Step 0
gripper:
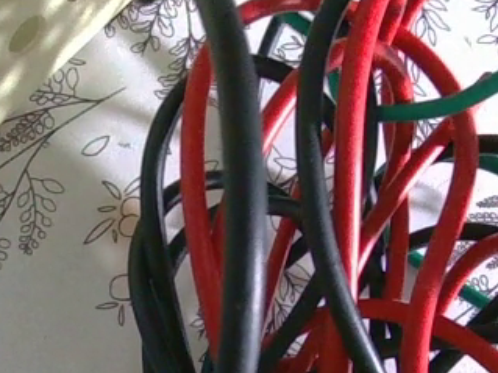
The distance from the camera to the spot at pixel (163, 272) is 8.8 centimeters.
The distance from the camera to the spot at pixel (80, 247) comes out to 11.9 centimeters.
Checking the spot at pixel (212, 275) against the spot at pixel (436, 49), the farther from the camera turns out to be the spot at pixel (436, 49).
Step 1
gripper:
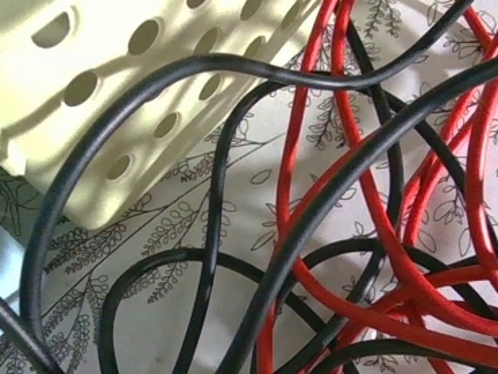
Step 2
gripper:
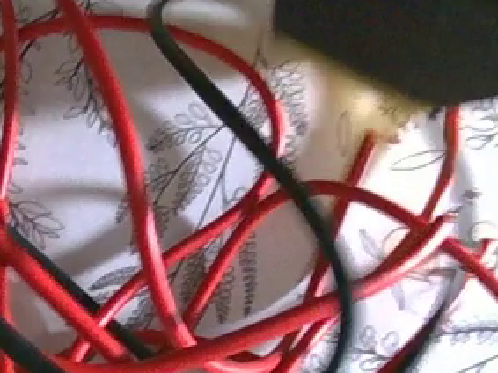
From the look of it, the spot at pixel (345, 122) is 16.9 centimeters from the camera.
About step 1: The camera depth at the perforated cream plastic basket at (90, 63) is 8.9 centimeters.
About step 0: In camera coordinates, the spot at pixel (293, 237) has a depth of 11.9 centimeters.
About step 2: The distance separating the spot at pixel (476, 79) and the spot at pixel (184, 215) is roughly 7.1 centimeters.
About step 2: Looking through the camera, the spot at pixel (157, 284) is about 12.7 centimeters away.
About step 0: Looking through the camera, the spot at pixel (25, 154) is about 12.4 centimeters away.
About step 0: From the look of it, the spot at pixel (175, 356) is 8.2 centimeters from the camera.
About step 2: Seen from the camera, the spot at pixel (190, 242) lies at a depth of 15.2 centimeters.
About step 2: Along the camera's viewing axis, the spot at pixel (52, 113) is 15.5 centimeters out.
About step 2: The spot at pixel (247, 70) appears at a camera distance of 16.6 centimeters.
